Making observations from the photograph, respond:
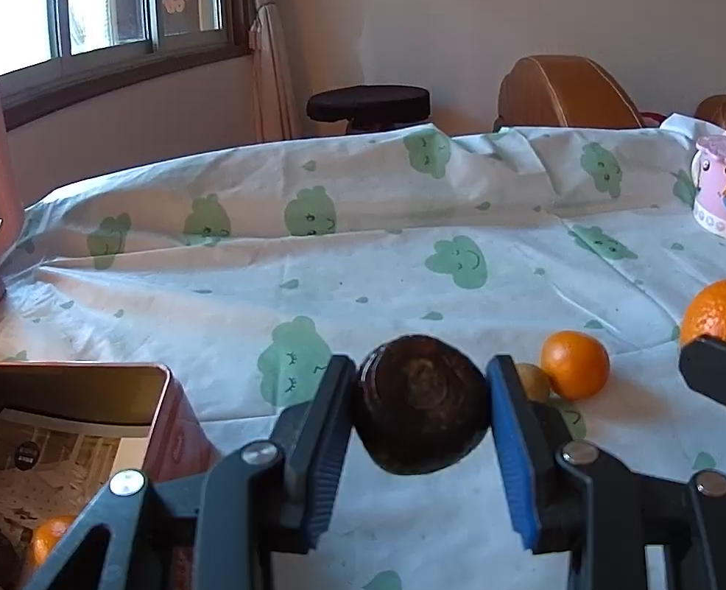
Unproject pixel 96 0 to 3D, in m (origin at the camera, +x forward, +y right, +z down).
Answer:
(1.140, -1.001, -0.995)

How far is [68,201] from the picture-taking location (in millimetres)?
371

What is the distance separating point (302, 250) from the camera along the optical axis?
0.35 m

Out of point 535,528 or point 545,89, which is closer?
point 535,528

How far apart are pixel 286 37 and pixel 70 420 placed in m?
2.45

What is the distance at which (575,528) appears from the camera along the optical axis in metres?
0.06

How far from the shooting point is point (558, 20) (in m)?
1.91

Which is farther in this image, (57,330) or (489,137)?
(489,137)

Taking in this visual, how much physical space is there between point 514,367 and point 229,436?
0.494ft

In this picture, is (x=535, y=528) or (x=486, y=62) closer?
(x=535, y=528)

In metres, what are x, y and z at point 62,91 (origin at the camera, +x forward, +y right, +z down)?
(1.032, -0.928, -0.569)

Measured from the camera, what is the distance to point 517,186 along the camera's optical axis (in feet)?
1.24

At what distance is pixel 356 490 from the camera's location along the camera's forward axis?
17.7cm

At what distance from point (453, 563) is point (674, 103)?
2.78 m

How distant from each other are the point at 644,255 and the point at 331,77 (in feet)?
7.88

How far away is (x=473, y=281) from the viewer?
30.5cm

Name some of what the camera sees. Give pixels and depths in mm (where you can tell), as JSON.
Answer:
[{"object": "small mandarin", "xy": [574, 363], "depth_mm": 195}, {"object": "open metal tin", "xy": [64, 383], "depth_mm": 189}, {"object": "dark brown round fruit", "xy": [423, 401], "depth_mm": 107}, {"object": "smaller yellowish fruit", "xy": [536, 379]}]

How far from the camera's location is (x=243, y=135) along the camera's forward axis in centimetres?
214.1
